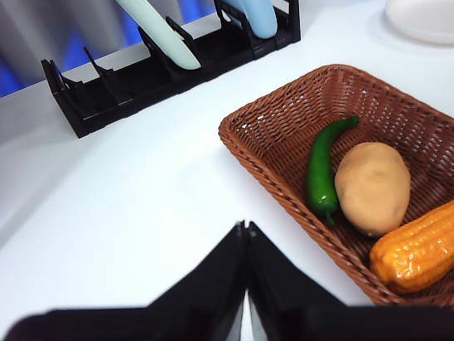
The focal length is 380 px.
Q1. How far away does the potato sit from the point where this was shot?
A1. around 335 mm

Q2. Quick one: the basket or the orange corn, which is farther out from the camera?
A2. the basket

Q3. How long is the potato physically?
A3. around 95 mm

